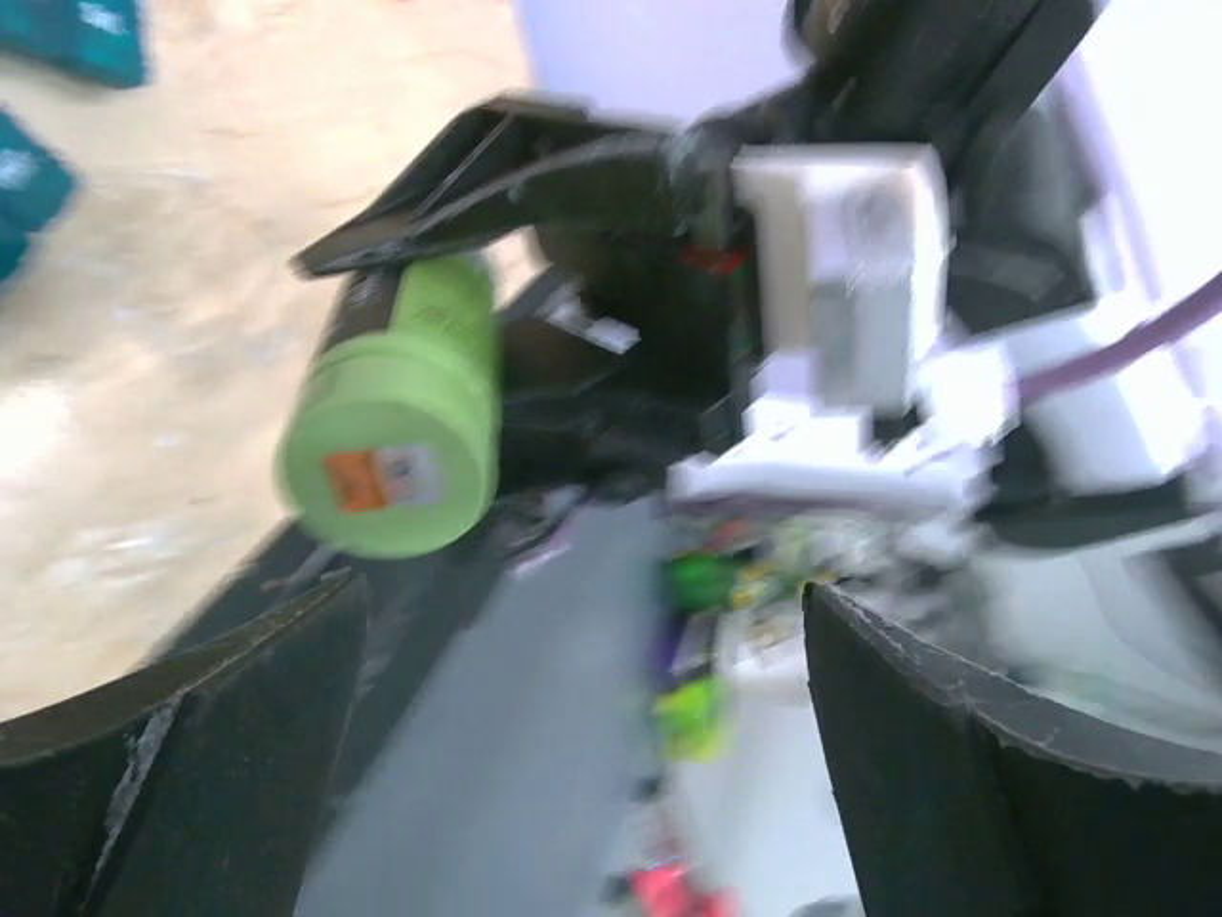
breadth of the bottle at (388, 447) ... 4.9 centimeters
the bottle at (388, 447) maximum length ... 8.0 centimeters
